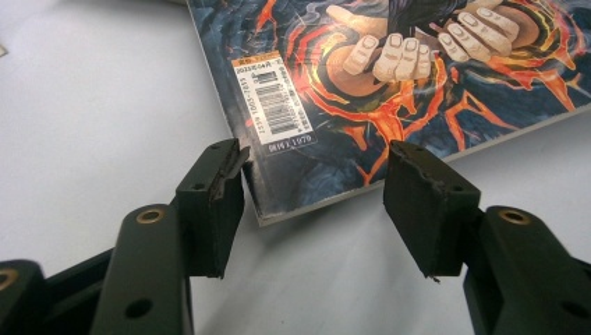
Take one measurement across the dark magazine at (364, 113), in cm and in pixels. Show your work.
Real size ≈ 13.0 cm
Opposite edges: (225, 113), (568, 113)
Apparent size = 568 − 225 = 343 px
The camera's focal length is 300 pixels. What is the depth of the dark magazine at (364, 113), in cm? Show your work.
Distance = focal length × real size / apparent size = 300 × 13.0 / 343 = 11.4 cm
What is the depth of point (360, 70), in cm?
11.9
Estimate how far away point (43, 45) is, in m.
0.150
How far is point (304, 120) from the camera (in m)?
0.107
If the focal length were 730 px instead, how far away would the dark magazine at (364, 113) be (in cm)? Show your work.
Distance = focal length × real size / apparent size = 730 × 13.0 / 343 = 27.7 cm
